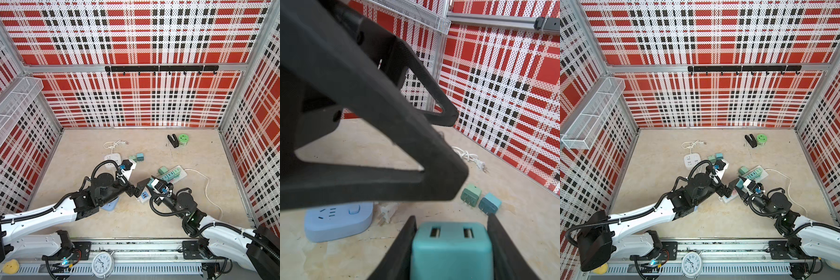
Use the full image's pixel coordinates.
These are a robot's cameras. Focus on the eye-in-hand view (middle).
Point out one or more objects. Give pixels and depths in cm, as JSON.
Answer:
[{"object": "green plug", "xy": [470, 197], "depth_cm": 37.2}, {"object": "teal plug", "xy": [451, 249], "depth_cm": 7.2}, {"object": "blue socket block", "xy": [338, 220], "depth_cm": 28.5}, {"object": "blue plug", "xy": [489, 203], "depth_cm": 35.2}]

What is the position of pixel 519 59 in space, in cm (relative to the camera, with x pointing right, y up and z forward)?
(36.8, 28.2, 51.7)

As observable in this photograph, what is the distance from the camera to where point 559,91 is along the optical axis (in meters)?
0.43

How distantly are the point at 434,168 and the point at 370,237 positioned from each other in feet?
0.98

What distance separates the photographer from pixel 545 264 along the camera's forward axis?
27.0cm

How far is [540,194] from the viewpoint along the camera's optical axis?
0.44 m

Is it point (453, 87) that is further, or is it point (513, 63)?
point (453, 87)

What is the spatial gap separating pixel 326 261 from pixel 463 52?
78.8 cm

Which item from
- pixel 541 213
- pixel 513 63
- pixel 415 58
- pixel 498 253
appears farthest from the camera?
pixel 513 63

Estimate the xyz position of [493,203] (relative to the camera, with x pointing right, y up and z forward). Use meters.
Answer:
(0.177, -0.144, 0.353)

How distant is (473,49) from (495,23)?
136 mm

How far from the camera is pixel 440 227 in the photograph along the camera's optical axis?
0.09 metres

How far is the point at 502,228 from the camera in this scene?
0.245 feet

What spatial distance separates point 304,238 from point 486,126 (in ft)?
2.17

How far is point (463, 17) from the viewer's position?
645 mm

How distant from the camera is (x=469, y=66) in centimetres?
69.8

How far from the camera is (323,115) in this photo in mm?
96
